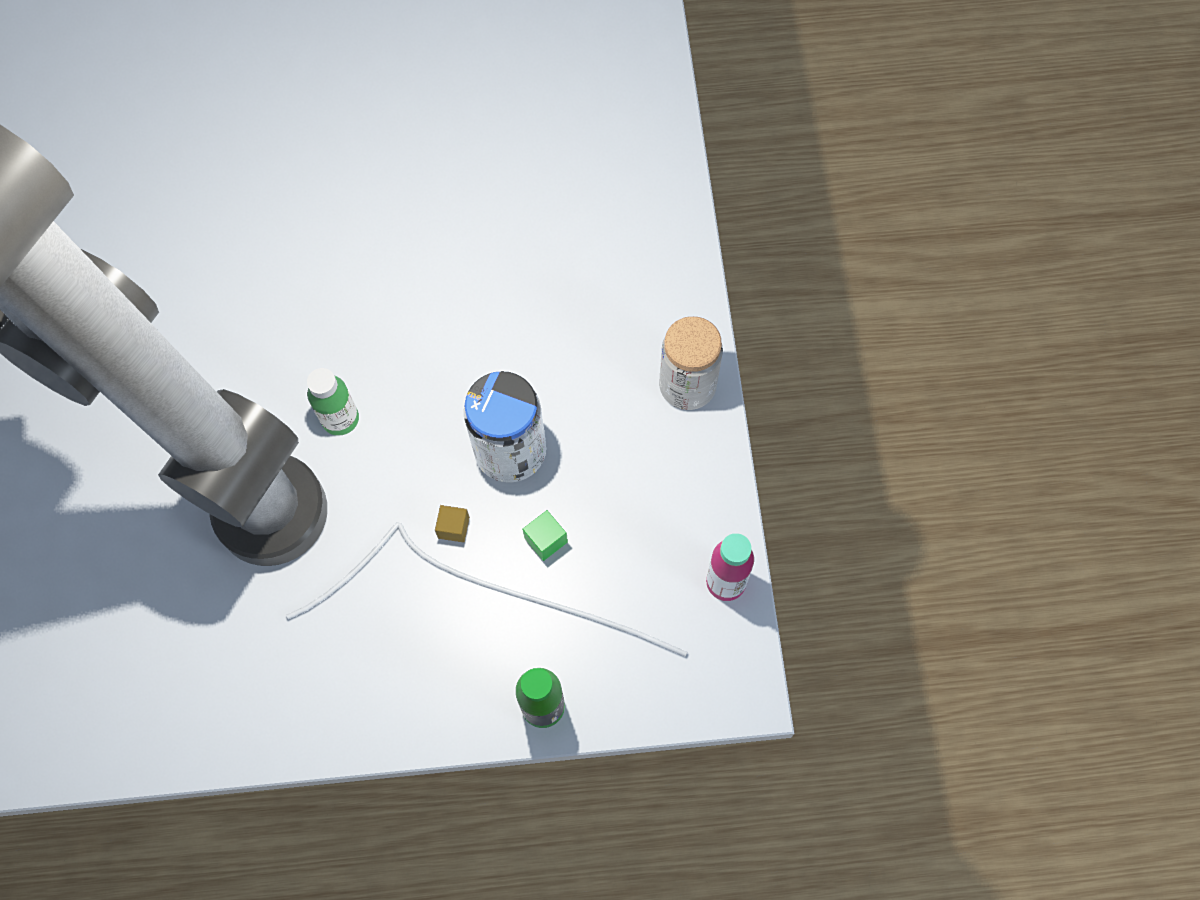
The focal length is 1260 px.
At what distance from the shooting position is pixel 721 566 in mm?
1274

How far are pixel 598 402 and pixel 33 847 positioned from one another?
4.325 ft

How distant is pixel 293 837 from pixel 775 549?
3.120 feet

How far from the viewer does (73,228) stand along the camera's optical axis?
154.5 cm

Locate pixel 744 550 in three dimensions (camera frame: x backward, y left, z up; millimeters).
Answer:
(-1253, -144, -100)

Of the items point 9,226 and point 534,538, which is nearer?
point 9,226

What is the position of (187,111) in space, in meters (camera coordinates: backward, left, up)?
(-1.607, 0.526, 0.432)

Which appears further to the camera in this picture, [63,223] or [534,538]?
[63,223]

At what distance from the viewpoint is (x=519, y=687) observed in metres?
1.234

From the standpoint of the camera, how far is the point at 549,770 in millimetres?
2102

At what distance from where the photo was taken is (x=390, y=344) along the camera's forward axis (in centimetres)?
148.1

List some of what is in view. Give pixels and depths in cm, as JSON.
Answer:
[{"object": "cube", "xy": [452, 523], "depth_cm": 136.6}, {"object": "bottle", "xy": [730, 567], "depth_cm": 126.7}]

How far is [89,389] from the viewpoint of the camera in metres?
1.065

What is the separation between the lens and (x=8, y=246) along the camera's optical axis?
2.926ft

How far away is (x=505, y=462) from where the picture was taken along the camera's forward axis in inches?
53.19

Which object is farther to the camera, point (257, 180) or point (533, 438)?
point (257, 180)

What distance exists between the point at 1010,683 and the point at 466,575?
3.863 ft

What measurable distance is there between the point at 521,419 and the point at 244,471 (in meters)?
0.280
